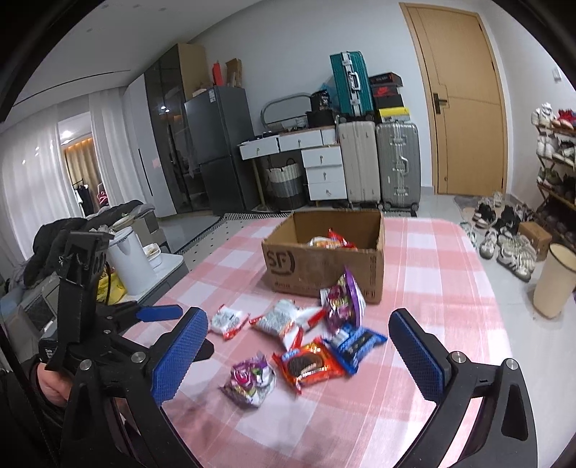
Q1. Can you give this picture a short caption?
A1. Snack packets and a cardboard box on a checked tablecloth, seen past a gripper.

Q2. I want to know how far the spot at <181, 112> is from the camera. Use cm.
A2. About 222.8 centimetres

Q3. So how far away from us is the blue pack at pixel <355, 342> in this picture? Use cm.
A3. About 26.1 centimetres

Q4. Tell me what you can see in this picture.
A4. A table with a pink and white checked cloth holds several colourful packets and an open cardboard box, with suitcases, a wooden door and shoes behind it and gripper fingers in front.

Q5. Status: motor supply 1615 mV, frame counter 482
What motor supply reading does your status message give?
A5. The motor supply reading is 1615 mV.

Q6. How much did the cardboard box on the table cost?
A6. I can't tell from a photo.

